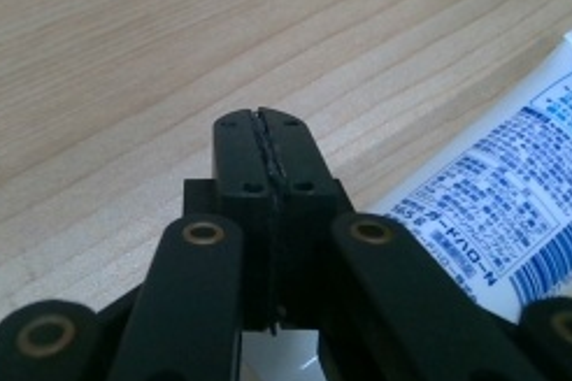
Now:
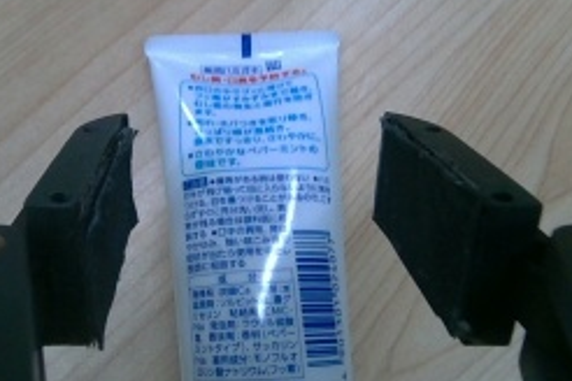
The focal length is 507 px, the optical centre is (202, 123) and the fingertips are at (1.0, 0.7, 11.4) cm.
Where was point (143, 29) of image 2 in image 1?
out of view
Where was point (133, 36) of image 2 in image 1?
[352, 3]
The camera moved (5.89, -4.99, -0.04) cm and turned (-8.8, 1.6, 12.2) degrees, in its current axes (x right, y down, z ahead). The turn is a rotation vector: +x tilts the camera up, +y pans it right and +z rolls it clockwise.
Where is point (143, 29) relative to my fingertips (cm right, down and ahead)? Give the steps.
Match in image 1: out of view, so can't triangulate
Depth ≈ 17.3 cm
Right of the camera = (x - centre x) * depth / focal length = (143 - 202) * 17.3 / 507 = -2.0 cm
Down from the camera = (y - centre y) * depth / focal length = (29 - 123) * 17.3 / 507 = -3.2 cm
From the fingertips = (right, down, depth) - fingertips = (-2.0, -3.2, 17.3) - (1.0, 0.7, 11.4) = (-3.0, -3.9, 5.9) cm
Between the fingers? no
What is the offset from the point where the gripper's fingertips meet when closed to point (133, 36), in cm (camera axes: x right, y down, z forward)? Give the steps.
Match in image 1: (352, 3)
Lens distortion: small
Without the rotation = (352, 3) rotated by (8.8, -1.6, -12.2) degrees = (306, -111)
Disparity in x = 306 - 133 = 173 px
Pixels from centre = 306 - 202 = 104 px
Depth = (focal length * move right - pixels from centre * move ahead) / disparity = (507 * 5.89 - 104 * (-0.04)) / 173 = (2986.23 - (-4.16)) / 173 = 2990.39 / 173 = 17.3 cm
Right of the camera = (x - centre x) * depth / focal length = (133 - 202) * 17.3 / 507 = -2.4 cm
Down from the camera = (y - centre y) * depth / focal length = (36 - 123) * 17.3 / 507 = -3.0 cm
From the fingertips = (right, down, depth) - fingertips = (-2.4, -3.0, 17.3) - (1.0, 0.7, 11.4) = (-3.4, -3.7, 5.9) cm
Between the fingers? no
